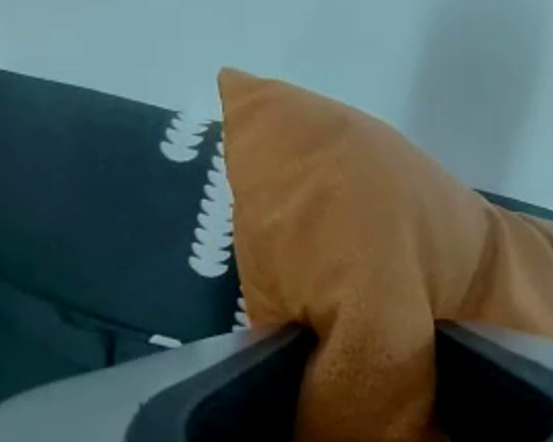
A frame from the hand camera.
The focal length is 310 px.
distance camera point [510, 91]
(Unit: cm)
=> 34.4 centimetres
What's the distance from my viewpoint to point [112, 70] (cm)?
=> 39.3 centimetres
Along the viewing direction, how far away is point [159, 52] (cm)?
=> 37.9 centimetres
